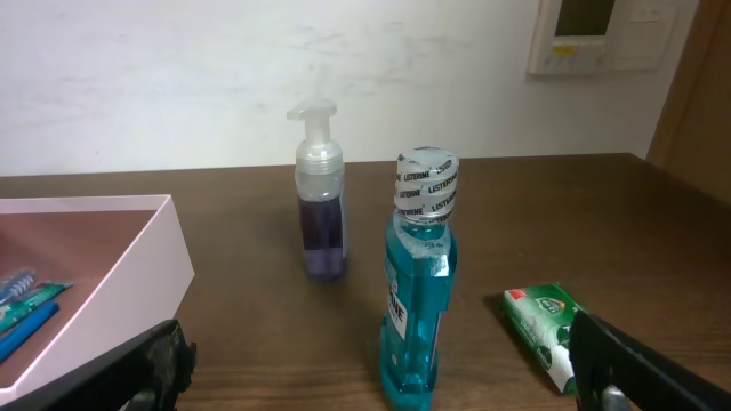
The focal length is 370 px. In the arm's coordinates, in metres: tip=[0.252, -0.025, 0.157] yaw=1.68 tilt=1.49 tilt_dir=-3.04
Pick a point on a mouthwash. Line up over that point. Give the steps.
Mouthwash: at (417, 298)
Where the gripper would land: below the picture
Offset right in the picture ≈ 0.029 m
Offset up in the picture ≈ 0.081 m
Picture right, in the arm's axes = (cos(yaw), sin(yaw)) = (cos(1.68), sin(1.68)) = (-0.109, 0.994)
Picture up, in the arm's axes = (-sin(yaw), cos(yaw)) = (-0.994, -0.109)
Move = offset right × picture right + offset up × picture up = 0.029 × (-0.109, 0.994) + 0.081 × (-0.994, -0.109) = (-0.084, 0.020) m
Goal = tip + move = (0.252, -0.025) + (-0.084, 0.020) = (0.168, -0.005) m
Length of the move = √((-0.084)² + 0.020²) = 0.086 m
Lined up before moving (within 0.02 m)? 0.086 ≥ 0.02, so no
